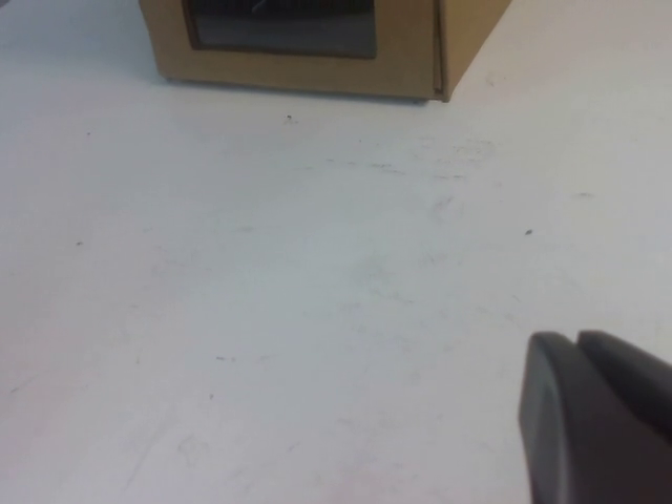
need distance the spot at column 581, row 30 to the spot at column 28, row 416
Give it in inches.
19.6 inches
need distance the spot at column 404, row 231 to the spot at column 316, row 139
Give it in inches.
5.2 inches
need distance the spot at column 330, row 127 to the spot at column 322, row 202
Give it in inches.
3.7 inches
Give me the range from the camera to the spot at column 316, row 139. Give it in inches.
Maybe 18.8 inches.
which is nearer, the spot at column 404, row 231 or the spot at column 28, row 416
It's the spot at column 28, row 416.
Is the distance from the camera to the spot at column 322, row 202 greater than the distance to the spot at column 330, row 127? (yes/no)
no
